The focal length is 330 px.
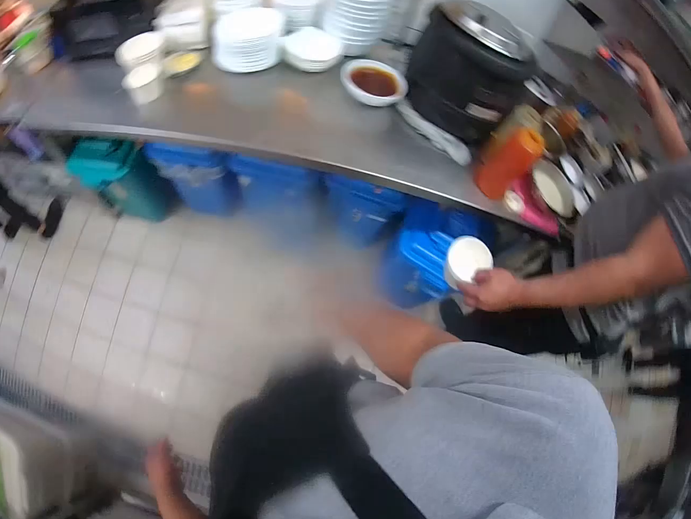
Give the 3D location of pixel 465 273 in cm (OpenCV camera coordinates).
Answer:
(27.2, 3.0, 70.4)

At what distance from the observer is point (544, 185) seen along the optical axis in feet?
2.50

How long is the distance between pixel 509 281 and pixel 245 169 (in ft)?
2.82

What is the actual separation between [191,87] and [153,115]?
0.14 meters

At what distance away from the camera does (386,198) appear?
1.08 metres

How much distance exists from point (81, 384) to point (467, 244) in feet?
5.37

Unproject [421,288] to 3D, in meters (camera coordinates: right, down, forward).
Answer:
(0.258, 0.097, 1.090)

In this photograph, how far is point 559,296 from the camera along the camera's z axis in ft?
1.71

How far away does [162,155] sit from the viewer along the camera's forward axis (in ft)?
3.02

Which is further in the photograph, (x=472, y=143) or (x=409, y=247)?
(x=409, y=247)

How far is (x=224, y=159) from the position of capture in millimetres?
967

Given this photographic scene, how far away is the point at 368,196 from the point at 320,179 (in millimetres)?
168

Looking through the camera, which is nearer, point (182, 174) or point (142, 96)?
point (142, 96)

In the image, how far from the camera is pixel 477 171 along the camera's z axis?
0.83 meters

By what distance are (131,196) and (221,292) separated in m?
0.59

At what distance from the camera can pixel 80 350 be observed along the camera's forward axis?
1.12m

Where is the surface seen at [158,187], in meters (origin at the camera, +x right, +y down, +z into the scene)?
(-0.747, -0.300, 1.149)

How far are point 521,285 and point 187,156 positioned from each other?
997 mm

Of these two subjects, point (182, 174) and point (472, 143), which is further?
point (182, 174)

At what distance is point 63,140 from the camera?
0.78 meters

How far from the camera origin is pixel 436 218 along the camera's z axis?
1.07 meters
